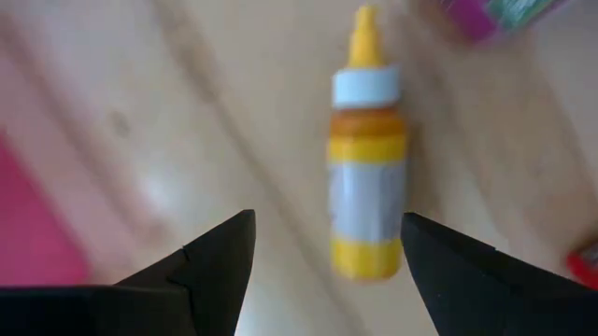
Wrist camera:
the bottle located at (368, 126) vert. offset from the tool axis, wrist cam - Up 3.0 cm.
TCP to the bottle located at (368, 126) along tool axis - 2.4 cm.
fingertip plane to the white cap located at (366, 88) - 2.9 cm.
Fingers up or down in cam image for the white cap located at (366, 88) - Up.
sideways offset of the bottle located at (368, 126) from fingertips - Right 1.7 cm.
